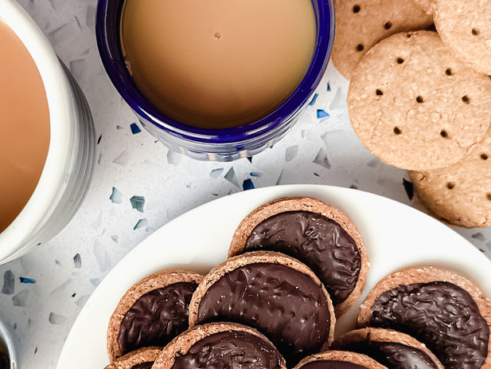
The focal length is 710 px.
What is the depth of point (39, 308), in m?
0.370
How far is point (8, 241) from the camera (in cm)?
25.1
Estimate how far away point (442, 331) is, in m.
0.343
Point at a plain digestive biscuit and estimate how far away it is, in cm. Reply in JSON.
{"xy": [418, 103], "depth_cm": 34.6}
